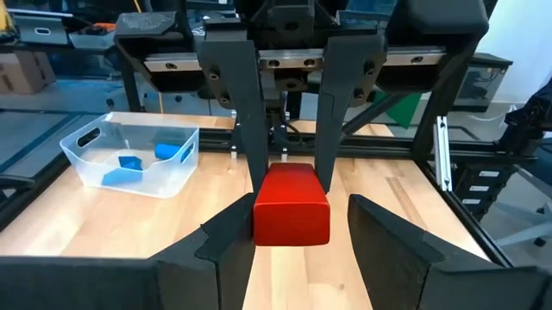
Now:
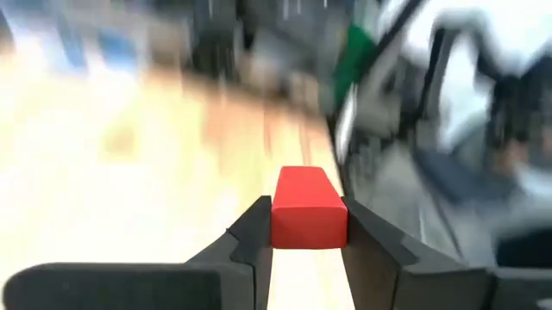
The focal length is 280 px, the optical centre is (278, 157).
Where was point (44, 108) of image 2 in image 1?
[106, 225]
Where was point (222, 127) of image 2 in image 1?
hidden
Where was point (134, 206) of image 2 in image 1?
out of view
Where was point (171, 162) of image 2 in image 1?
hidden
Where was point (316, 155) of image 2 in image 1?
[420, 192]
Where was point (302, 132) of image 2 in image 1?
[389, 168]
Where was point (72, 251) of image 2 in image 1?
out of view
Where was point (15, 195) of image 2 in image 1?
out of view
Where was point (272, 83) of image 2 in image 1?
hidden
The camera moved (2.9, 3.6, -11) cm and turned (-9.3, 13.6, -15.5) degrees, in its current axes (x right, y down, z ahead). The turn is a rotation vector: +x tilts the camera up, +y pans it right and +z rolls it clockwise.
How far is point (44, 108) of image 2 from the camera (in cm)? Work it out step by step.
In image 1: (106, 225)
Lens distortion: small
Corrected for the turn = (106, 225) rotated by (9.3, -13.6, 15.5) degrees = (-8, 120)
Shift in x = -8 - 44 = -52 px
Pixels from centre = -8 - 278 = -286 px
Depth = (focal length * move right - pixels from centre * move ahead) / shift = (280 * 2.9 - (-286) * (-11)) / (-52) = (812 - 3146) / (-52) = -2334 / (-52) = 44.9 cm
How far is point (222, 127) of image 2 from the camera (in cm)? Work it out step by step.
In image 1: hidden, so can't triangulate
Estimated depth ≈ 62.3 cm
